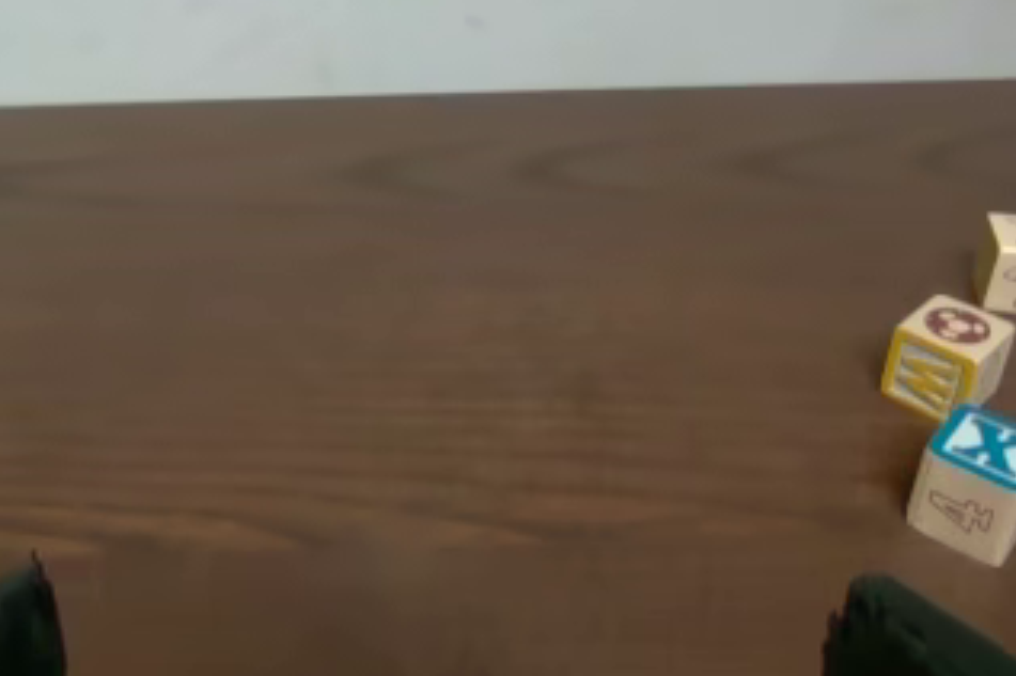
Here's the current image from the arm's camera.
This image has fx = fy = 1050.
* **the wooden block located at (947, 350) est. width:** 3.6 centimeters
